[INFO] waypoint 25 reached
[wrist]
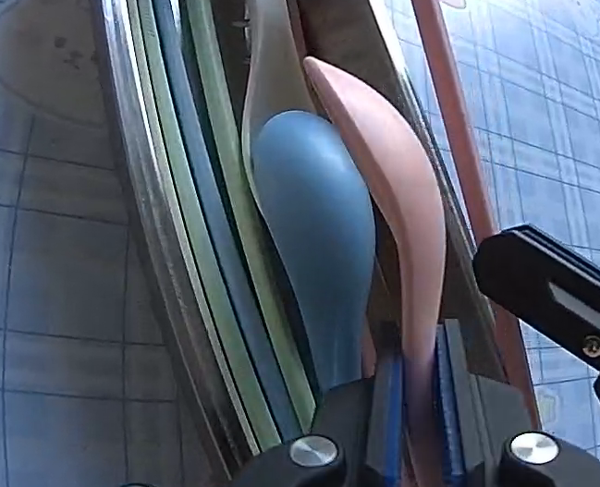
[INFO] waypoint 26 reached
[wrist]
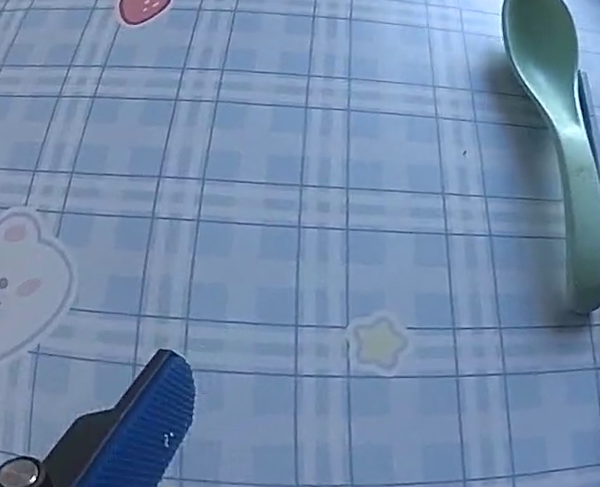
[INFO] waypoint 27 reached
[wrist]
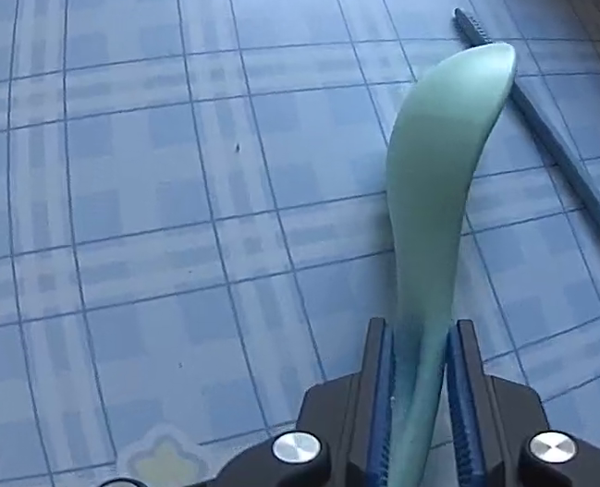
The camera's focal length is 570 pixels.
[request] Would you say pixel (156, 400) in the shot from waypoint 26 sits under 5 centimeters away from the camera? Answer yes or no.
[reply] no
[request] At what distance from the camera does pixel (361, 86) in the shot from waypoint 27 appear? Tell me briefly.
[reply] Maybe 16.1 centimeters.
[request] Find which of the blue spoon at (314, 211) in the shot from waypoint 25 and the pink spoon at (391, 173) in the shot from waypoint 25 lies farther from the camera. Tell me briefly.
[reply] The blue spoon, it's more distant.
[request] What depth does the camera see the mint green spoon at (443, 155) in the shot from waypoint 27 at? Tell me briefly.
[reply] 12.4 centimeters or so.
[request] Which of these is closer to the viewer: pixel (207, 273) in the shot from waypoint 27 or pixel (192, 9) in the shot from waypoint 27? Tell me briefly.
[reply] Pixel (207, 273) in the shot from waypoint 27, by the look of it.
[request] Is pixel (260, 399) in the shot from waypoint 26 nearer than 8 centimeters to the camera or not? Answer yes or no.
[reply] no
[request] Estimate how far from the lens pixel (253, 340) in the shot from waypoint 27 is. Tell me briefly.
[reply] 13.0 centimeters, roughly.
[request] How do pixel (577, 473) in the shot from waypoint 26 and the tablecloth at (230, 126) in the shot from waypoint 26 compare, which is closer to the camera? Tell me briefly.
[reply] Pixel (577, 473) in the shot from waypoint 26, I think.
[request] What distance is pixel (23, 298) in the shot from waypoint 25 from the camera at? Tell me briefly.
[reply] The camera is 14.5 centimeters from pixel (23, 298) in the shot from waypoint 25.
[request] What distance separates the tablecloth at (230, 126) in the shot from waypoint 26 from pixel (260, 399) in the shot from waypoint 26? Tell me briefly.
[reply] I'd say 9.9 centimeters.
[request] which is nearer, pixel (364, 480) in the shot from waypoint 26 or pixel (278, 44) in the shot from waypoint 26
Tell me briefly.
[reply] Looks like pixel (364, 480) in the shot from waypoint 26.
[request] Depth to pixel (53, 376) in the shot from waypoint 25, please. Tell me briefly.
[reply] Close to 14.4 centimeters.
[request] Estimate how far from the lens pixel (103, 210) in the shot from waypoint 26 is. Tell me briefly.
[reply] Roughly 19.3 centimeters from the viewpoint.
